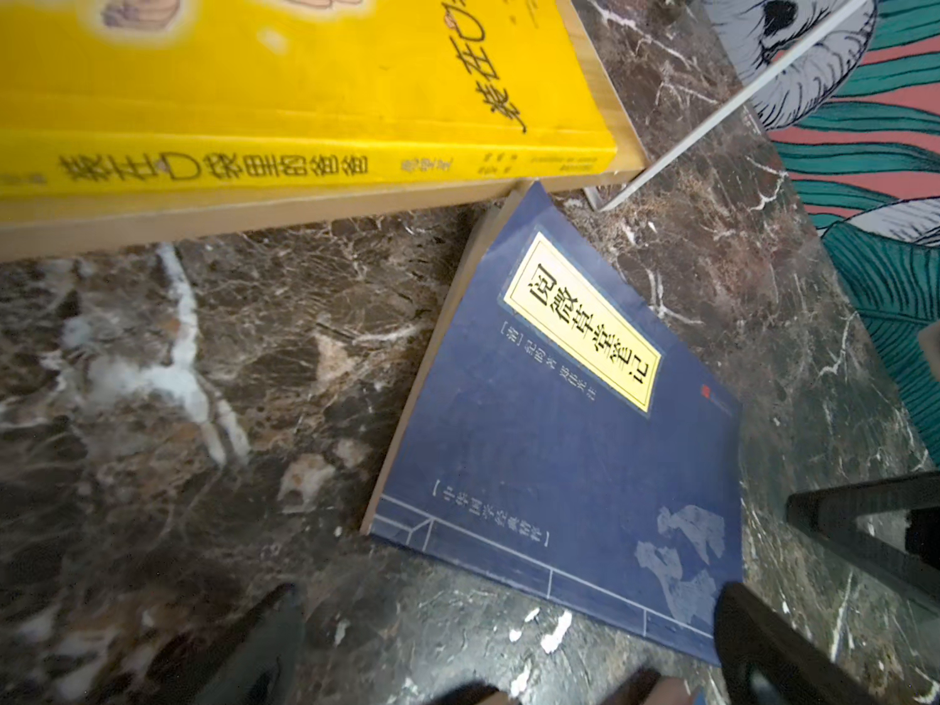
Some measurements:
Input: From the wrist cam's point of view, where is the yellow book at (x=71, y=95) relative to the gripper's aim, horizontally and vertically?
Output: left 7.6 cm, up 9.4 cm
Input: Would the tool's pointing direction hit within 1.2 cm of the purple-blue book at (x=561, y=474)?
Output: no
Input: How far from the camera would you say the purple-blue book at (x=561, y=474) is?
Output: 16.0 cm
Input: how much further forward from the fingertips to the yellow book at (x=71, y=95)
Output: 2.7 cm
